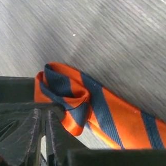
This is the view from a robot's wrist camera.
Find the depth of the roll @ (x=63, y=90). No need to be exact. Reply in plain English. It's about 170 millimeters away.
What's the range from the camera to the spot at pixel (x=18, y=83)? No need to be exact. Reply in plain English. Looks like 187 millimeters.
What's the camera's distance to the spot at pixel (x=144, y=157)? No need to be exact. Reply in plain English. The depth is 35 millimeters.
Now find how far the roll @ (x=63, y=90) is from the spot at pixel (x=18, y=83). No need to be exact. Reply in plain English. My estimate is 44 millimeters.
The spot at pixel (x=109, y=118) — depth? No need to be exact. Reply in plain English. About 148 millimeters.
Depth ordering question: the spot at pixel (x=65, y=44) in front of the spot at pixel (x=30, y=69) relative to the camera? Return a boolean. true
